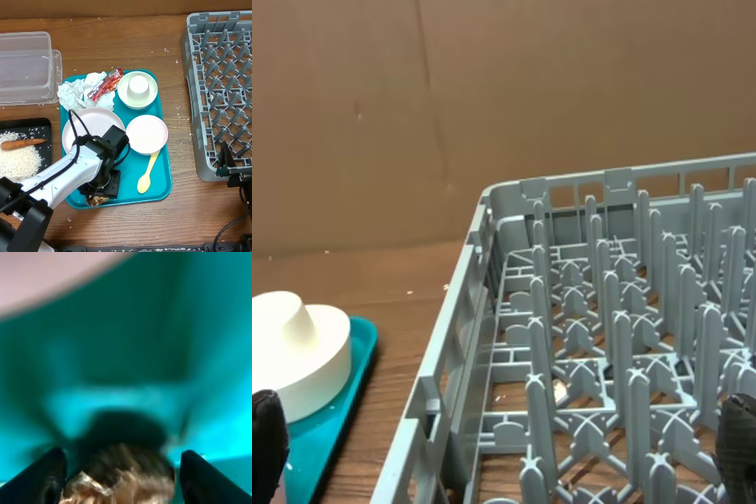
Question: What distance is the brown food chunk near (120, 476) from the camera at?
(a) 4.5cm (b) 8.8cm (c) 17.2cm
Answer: (b)

